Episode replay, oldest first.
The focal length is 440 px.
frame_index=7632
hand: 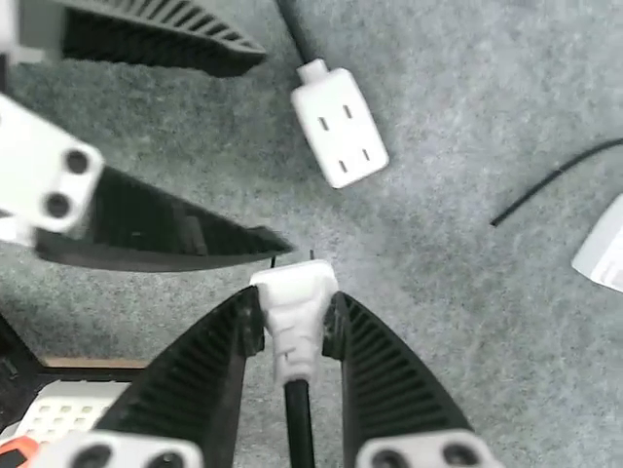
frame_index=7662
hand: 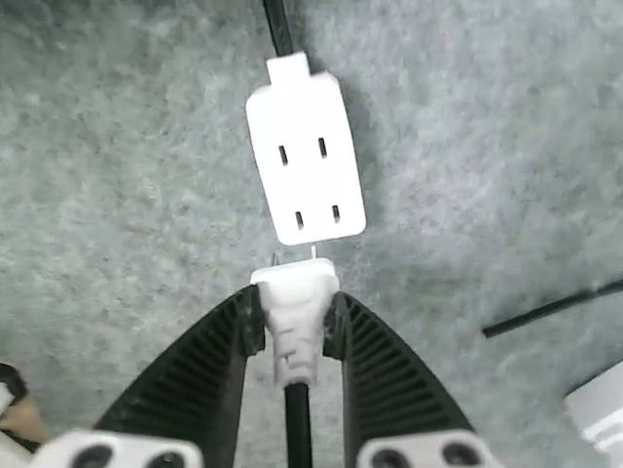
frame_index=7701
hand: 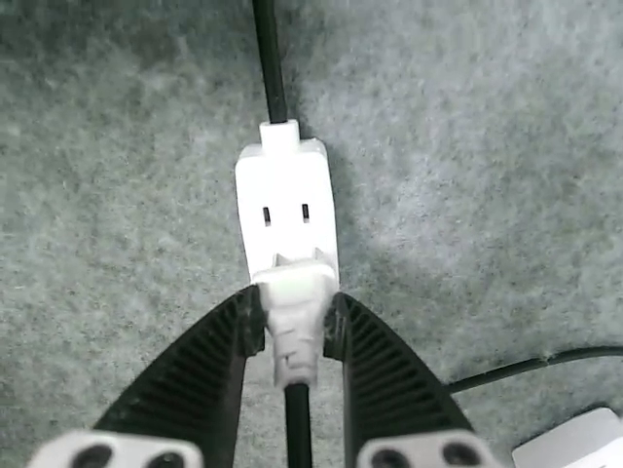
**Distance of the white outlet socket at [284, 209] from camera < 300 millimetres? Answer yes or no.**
yes

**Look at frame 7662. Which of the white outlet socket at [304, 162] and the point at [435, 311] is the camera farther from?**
point at [435, 311]

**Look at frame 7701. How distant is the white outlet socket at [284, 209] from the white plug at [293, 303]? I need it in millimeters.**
31

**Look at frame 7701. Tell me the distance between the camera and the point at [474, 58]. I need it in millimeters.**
131

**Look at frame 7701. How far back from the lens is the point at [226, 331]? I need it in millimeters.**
104

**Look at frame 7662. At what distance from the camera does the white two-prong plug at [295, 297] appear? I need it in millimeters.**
117

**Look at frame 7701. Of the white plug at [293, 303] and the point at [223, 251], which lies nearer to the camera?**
white plug at [293, 303]

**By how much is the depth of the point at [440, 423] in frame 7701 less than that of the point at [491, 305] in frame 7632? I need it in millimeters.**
175

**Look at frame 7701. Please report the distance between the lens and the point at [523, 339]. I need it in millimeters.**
178

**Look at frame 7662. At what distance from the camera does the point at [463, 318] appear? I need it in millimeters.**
178

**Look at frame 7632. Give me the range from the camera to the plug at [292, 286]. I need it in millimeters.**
116

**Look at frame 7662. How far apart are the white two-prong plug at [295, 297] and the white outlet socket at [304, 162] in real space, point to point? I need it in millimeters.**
41

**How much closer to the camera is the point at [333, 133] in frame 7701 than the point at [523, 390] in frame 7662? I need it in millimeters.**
53

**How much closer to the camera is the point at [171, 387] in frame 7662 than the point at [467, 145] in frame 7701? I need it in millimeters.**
57

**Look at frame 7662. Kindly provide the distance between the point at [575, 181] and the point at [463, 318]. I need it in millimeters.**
66

